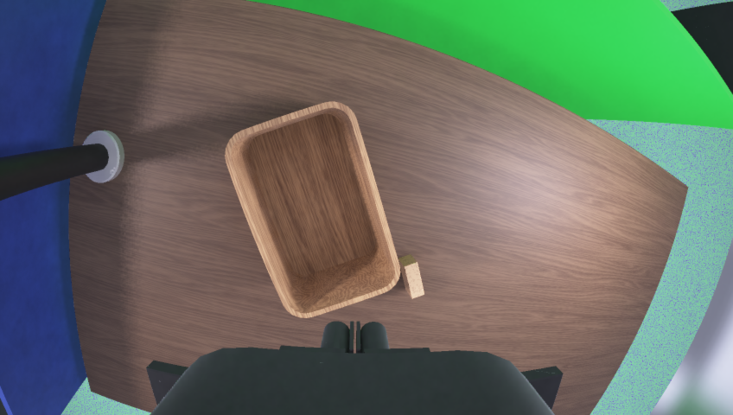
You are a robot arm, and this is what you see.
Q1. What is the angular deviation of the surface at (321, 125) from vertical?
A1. 90°

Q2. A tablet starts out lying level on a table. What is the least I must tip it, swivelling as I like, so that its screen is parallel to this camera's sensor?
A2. 16°

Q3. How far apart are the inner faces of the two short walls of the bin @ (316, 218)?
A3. 246 mm

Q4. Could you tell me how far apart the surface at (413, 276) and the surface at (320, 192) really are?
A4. 211 mm

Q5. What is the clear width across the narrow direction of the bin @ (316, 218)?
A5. 151 mm

